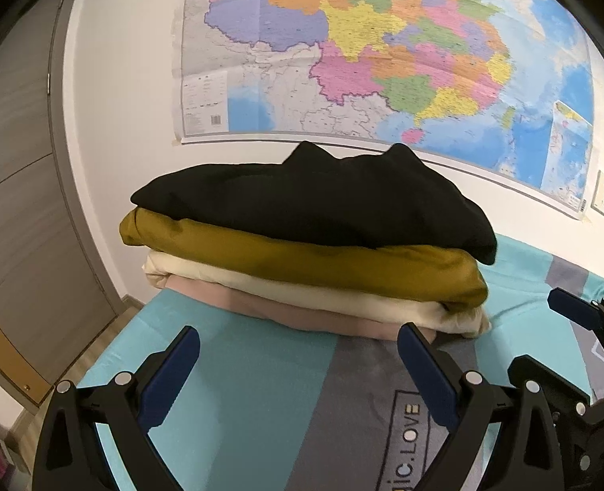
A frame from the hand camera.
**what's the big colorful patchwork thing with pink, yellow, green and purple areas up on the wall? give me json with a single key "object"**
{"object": "a map"}

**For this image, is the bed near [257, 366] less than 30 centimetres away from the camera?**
yes

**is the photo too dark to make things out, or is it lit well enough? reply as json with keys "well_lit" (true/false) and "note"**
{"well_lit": true, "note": "the room is bright enough to see things clearly"}

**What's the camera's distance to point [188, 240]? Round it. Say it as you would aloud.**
twenty-five centimetres

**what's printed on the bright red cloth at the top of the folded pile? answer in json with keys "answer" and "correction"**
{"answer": null, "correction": "the cloth at the top of the pile is black, not red, and no print shows on it"}

